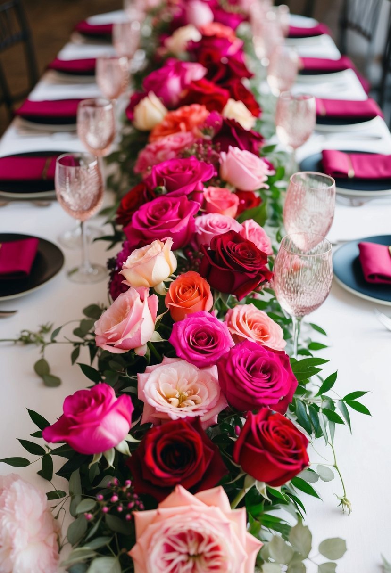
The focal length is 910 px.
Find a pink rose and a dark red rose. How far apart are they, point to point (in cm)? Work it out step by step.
Pink rose: at (92, 420), depth: about 91.3 cm
Dark red rose: at (175, 459), depth: about 92.6 cm
Offset across the image: about 9.3 cm
Depth offset = 92.6 - 91.3 = 1.3 cm
Straight-line distance = sqrt(offset across the image^2 + depth offset^2) = sqrt(9.3^2 + 1.3^2) = 9.4 cm
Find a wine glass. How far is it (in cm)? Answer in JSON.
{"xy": [80, 203], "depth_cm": 141.5}
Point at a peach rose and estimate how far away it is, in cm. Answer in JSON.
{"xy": [180, 393], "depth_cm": 99.4}
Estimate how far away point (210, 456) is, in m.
0.92
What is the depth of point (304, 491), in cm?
101.8
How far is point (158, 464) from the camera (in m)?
0.91
